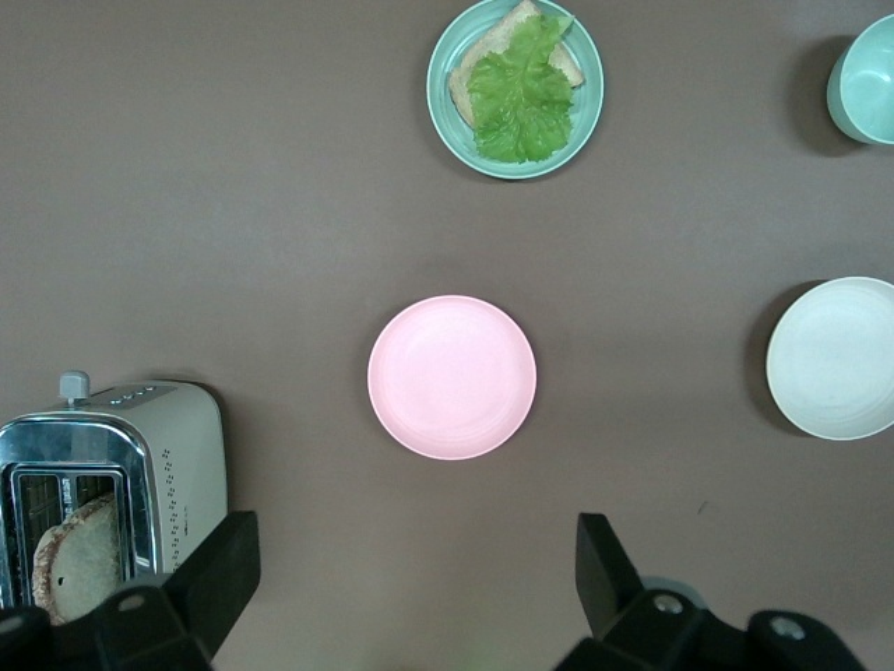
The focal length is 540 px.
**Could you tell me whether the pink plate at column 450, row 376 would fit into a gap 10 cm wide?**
no

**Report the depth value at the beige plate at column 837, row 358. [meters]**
0.654 m

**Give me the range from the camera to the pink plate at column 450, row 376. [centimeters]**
65.9 cm

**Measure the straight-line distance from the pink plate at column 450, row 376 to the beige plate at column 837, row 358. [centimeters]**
47.2 cm

